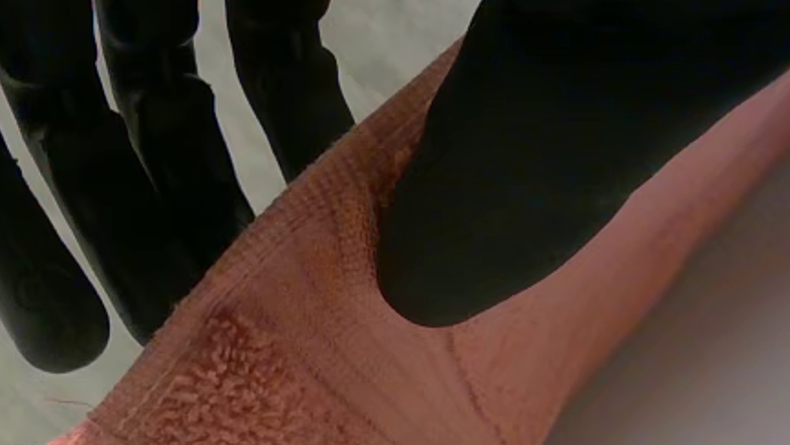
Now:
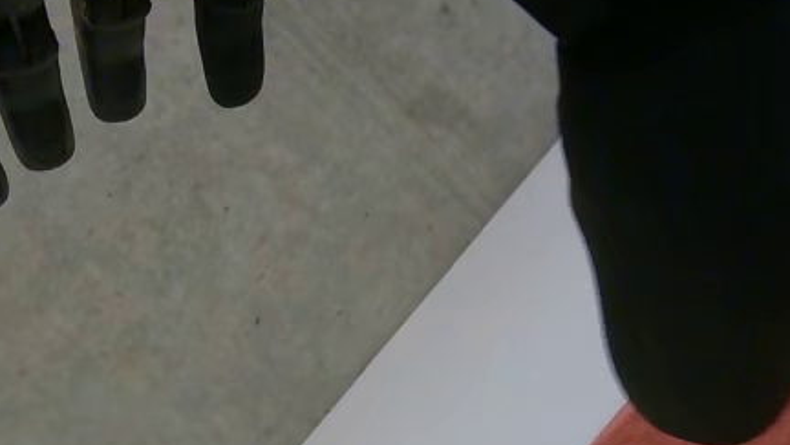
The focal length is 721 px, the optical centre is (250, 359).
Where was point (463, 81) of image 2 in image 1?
[403, 57]
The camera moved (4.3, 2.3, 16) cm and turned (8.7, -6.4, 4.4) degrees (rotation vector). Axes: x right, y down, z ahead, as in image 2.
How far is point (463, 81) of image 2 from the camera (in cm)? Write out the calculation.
Match in image 1: (403, 57)
Lens distortion: small
Without the rotation = (403, 57) rotated by (-8.7, 6.4, -4.4) degrees = (460, 159)
Parallax in y = 159 − 81 = 78 px
Pixels from centre = 159 − 359 = -200 px
Depth = (focal length × move down − pixels from centre × move ahead) ÷ parallax = (721 × 2.3 − (-200) × 16) ÷ 78 = (1658.3 − (-3200)) ÷ 78 = 4858.3 ÷ 78 = 62.3 cm
